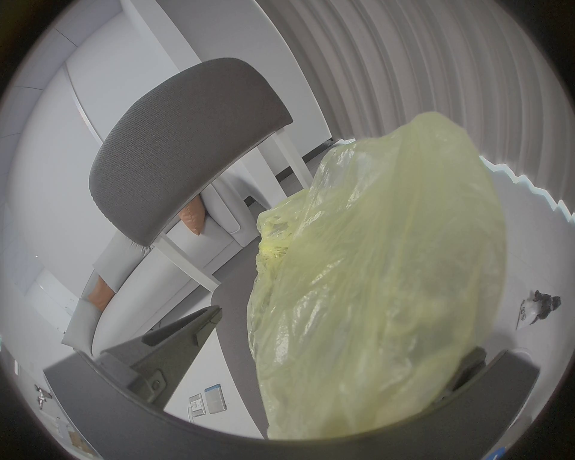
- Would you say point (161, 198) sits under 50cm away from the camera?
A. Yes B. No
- A
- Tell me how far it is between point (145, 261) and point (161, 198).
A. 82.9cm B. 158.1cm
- A
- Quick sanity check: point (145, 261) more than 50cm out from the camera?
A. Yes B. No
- A
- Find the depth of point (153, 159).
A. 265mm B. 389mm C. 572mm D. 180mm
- D
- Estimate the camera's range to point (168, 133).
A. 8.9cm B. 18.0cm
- B
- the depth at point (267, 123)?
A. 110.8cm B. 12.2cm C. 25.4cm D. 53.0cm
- C
